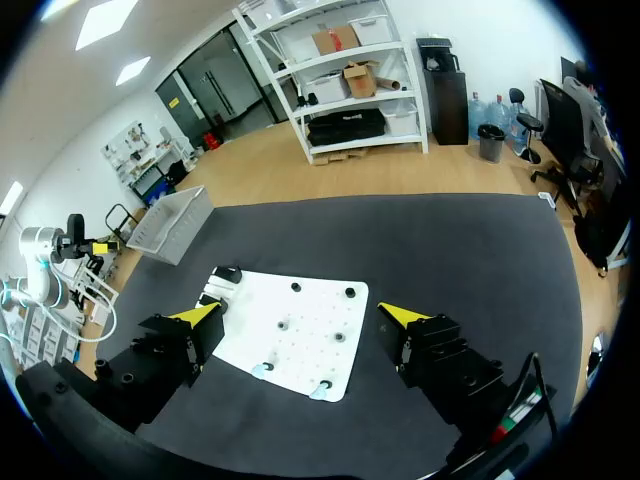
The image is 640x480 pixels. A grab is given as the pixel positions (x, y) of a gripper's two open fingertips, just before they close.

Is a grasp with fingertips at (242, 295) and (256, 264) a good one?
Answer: No

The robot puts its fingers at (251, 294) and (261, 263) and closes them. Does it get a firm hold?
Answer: No

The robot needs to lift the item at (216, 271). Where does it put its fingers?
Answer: [[226, 292], [238, 264]]

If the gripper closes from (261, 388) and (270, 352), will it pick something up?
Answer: Yes

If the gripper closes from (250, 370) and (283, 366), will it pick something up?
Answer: Yes

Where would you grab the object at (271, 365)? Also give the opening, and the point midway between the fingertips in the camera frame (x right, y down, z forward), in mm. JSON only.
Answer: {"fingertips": [[258, 361], [274, 379]], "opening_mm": 36, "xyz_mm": [-52, 178, 231]}

